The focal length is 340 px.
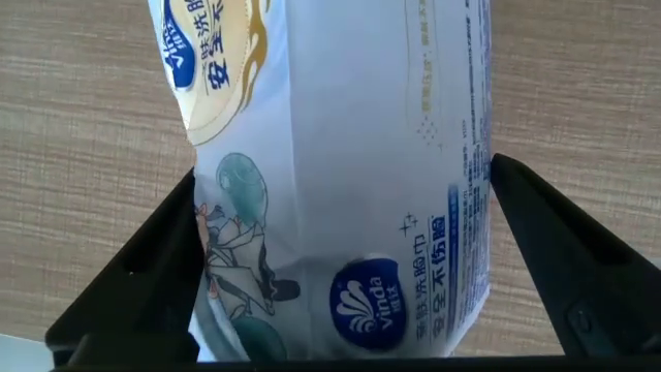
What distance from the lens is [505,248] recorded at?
0.529 ft

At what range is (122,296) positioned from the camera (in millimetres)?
70

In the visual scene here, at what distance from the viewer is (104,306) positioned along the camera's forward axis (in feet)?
0.222
